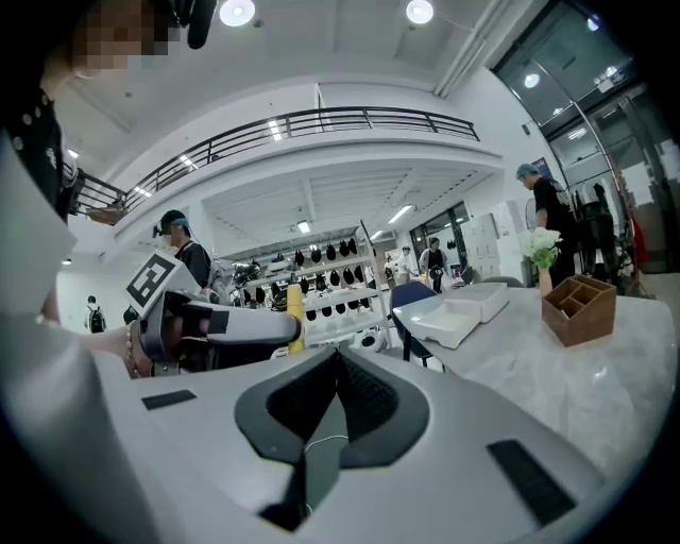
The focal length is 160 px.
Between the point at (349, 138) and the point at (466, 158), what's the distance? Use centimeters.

209.2 cm

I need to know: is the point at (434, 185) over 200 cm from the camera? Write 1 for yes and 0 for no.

1

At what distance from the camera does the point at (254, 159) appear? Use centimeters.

171.9 cm

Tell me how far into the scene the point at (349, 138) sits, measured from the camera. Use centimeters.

176.6 cm

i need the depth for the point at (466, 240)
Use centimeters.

332.9 cm

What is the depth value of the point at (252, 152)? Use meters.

1.672 m

